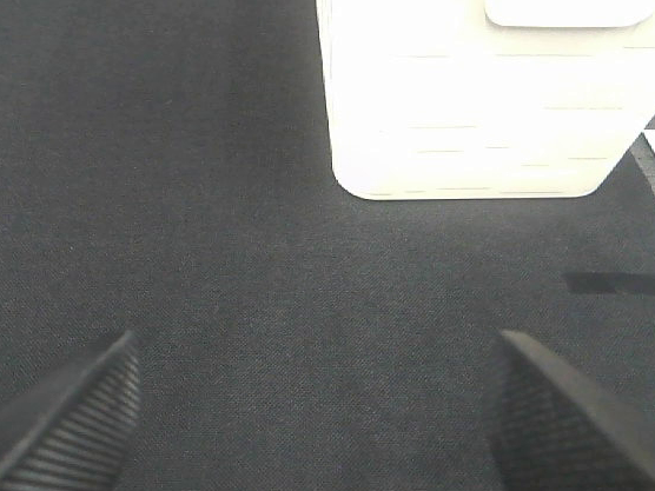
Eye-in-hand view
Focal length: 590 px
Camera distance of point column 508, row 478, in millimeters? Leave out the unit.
114
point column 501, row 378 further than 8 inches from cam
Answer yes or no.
no
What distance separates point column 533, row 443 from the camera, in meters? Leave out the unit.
0.103
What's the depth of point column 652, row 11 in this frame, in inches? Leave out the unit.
12.5
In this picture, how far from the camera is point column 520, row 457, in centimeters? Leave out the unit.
10.8
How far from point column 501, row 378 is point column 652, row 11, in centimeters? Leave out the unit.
28.9
